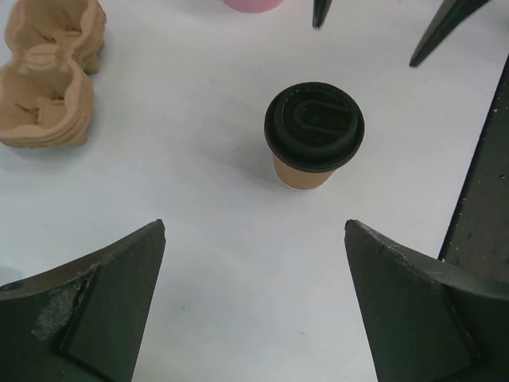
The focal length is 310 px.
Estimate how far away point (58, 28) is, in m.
0.41
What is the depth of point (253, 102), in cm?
39.9
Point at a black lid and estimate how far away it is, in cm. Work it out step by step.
Location: (313, 119)
Edges: (265, 127), (363, 127)
Size in pixels = 363 − 265 = 98 px
Actual size ≈ 8.6 cm
Distance from the camera = focal length × actual size / size in pixels = 310 × 8.6 / 98 = 27.2 cm
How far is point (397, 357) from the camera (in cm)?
9.6
